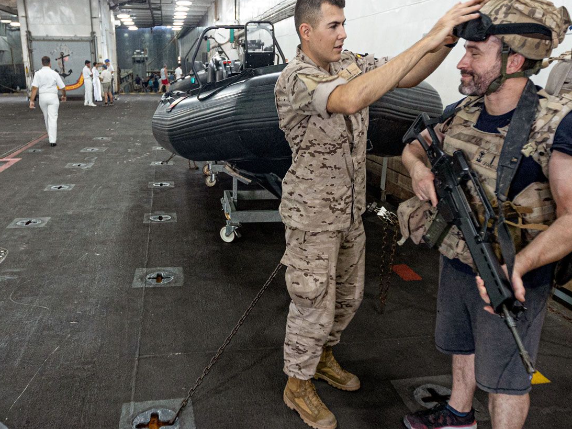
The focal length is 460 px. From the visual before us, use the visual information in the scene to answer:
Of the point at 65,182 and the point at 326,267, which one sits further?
the point at 65,182

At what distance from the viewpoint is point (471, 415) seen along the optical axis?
6.11 feet

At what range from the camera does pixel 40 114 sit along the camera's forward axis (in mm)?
11095

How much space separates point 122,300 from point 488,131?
2052 millimetres

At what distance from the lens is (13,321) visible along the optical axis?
2273 millimetres

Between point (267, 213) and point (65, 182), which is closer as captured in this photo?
point (267, 213)

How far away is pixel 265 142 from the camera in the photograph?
111 inches

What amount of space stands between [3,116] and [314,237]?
11.5m

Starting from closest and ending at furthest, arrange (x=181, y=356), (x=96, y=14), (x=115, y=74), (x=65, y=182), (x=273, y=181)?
(x=181, y=356)
(x=273, y=181)
(x=65, y=182)
(x=96, y=14)
(x=115, y=74)

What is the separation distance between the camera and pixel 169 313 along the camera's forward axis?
2502mm

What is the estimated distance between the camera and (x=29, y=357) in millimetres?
2016

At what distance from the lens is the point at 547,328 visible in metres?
2.62

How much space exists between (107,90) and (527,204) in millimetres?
15288

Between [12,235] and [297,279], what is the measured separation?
276cm

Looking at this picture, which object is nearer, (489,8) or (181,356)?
(489,8)

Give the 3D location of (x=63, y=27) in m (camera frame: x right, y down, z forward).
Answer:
(-8.11, -6.80, 15.97)

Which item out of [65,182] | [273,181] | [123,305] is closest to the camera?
[123,305]

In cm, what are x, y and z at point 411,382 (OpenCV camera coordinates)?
(52, 73, 211)

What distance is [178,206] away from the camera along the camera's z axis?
437cm

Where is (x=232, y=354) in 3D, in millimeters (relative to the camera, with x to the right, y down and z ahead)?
(-266, 672, 2194)

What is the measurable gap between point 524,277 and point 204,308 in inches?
65.3

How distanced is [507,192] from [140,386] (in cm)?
155

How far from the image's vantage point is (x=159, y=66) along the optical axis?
29395 mm
